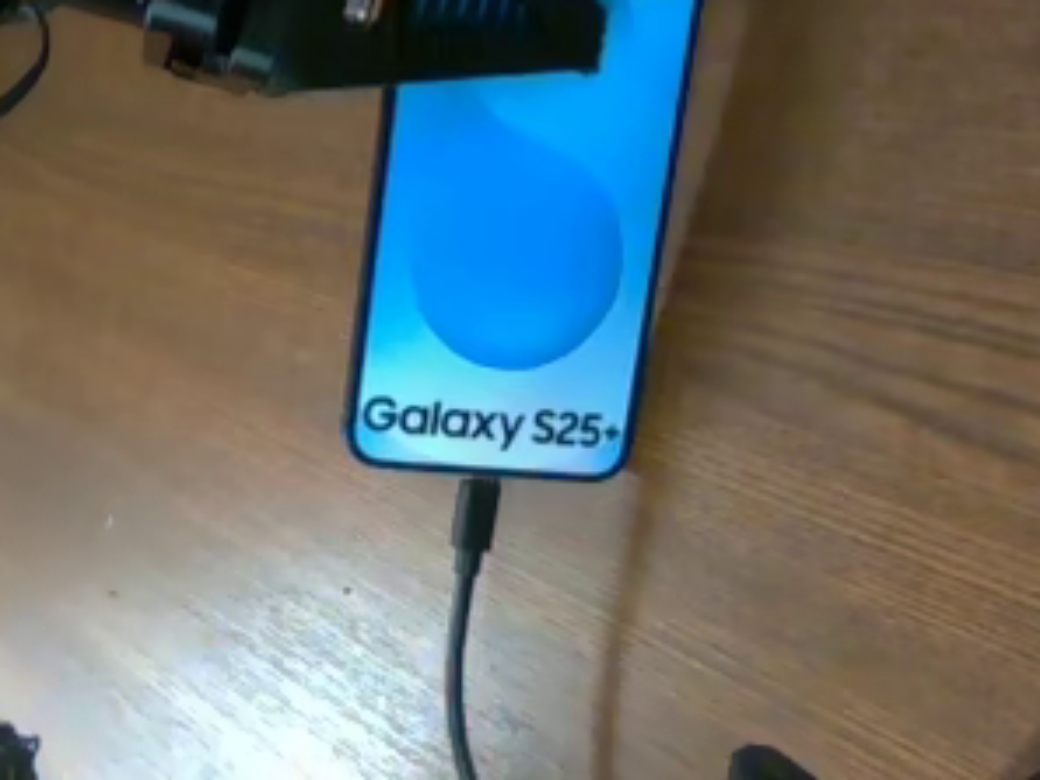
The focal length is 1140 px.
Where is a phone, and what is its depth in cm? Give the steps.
Pixel: (523, 155)
Opposite edges: (384, 125), (675, 171)
Apparent size = sqrt((675 - 384)^2 + (171 - 125)^2) = 295 px
Real size ≈ 7.0 cm
Depth = focal length * real size / apparent size = 1140 * 7.0 / 295 = 27.1 cm
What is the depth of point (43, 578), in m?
0.51
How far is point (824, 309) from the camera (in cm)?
26.9
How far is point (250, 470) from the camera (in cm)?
41.2
